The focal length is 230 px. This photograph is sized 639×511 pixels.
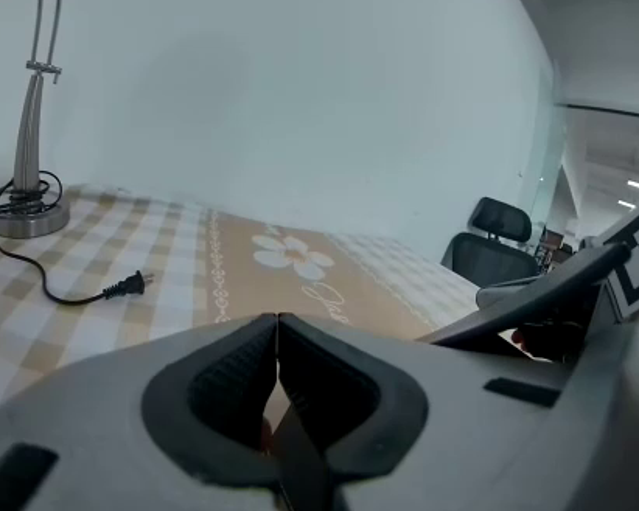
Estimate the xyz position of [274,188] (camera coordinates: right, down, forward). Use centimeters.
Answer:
(-11.3, -16.9, 57.2)

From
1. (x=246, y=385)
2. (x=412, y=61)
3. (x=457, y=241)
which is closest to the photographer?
(x=246, y=385)

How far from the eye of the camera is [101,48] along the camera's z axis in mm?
229

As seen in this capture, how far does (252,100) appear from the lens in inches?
17.41

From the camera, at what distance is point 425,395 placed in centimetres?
5.8

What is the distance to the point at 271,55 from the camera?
40.8 cm

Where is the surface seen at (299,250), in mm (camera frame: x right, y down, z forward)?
(-43, -9, 508)

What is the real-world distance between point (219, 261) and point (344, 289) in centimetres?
21.3

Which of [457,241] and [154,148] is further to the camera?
[457,241]

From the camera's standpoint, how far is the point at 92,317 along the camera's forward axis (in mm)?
168

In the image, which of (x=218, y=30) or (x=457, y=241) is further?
(x=457, y=241)

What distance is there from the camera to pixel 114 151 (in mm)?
351

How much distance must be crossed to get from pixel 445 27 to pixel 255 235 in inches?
39.57

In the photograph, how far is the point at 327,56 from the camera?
1.534ft

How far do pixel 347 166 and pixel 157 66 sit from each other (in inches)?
21.73

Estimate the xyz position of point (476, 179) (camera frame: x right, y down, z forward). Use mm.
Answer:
(762, -323, 1014)

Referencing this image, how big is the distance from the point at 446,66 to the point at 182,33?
2.911ft

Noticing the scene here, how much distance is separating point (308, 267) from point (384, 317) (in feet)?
0.527

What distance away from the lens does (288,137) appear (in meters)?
0.526

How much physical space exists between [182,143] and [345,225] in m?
0.521

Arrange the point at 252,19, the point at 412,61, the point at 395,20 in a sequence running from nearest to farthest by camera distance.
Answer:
the point at 252,19 < the point at 395,20 < the point at 412,61

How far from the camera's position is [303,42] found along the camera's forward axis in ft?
1.394

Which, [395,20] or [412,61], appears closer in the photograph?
[395,20]
